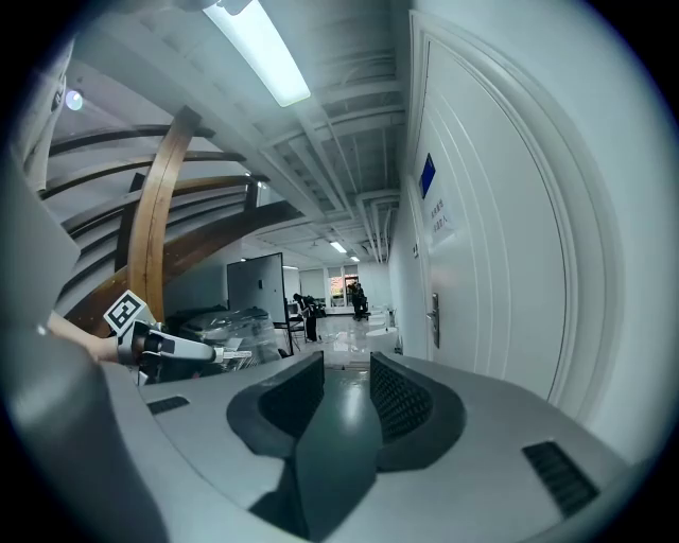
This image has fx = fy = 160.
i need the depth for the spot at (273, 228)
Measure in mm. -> 2669 mm, roughly.
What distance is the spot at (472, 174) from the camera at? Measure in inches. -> 13.9 in from the camera.
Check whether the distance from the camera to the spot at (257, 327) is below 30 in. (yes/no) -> No
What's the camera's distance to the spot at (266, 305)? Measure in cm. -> 199.9 cm.
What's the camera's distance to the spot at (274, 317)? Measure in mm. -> It's roughly 1959 mm from the lens.
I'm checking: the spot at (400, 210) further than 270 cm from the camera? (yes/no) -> No
